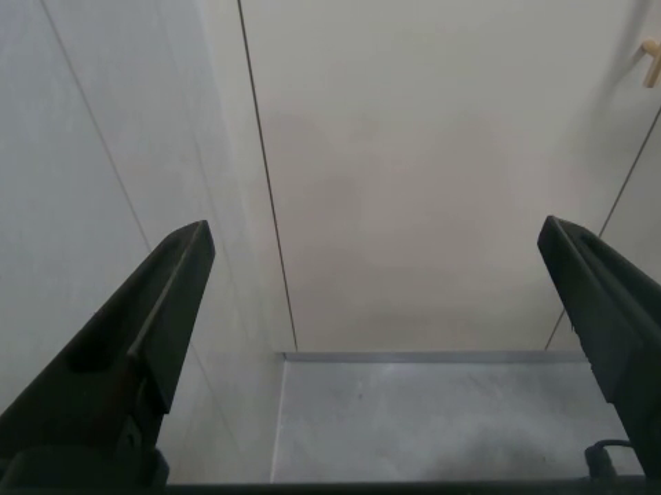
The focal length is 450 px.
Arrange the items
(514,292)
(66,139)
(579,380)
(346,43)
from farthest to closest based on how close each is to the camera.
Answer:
(579,380), (514,292), (346,43), (66,139)

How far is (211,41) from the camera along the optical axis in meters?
0.371

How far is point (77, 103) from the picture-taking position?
195 millimetres

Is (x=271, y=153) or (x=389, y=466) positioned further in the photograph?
(x=389, y=466)

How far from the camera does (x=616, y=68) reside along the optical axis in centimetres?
38.5

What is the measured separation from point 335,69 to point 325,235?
0.189m

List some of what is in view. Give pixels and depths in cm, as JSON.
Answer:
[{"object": "grey floor", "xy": [430, 411], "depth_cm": 73.8}]

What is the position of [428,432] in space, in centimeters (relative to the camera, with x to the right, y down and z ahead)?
(15.9, 29.9, 71.5)

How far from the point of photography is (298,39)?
37.2cm

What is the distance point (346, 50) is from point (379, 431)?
0.579m

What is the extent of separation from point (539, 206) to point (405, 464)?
0.442 metres

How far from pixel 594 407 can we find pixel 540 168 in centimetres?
50.5

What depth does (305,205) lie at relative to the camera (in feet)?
1.594

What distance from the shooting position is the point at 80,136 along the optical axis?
197 mm

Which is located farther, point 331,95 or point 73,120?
point 331,95

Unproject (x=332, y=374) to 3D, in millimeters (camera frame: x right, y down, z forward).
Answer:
(4, 223, 784)

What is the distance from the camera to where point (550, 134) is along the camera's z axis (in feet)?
1.408

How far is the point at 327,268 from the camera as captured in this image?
1.808ft
